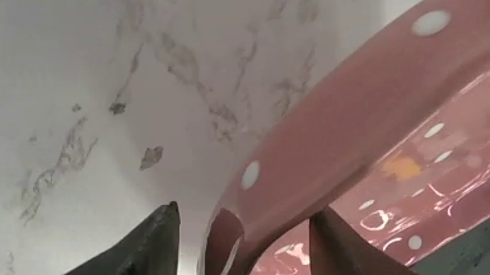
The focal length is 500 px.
The sideways correction needed to align the end effector with the pink plate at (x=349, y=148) is 2.5 cm to the right.
From the look of it, the pink plate is 11.3 cm from the camera.
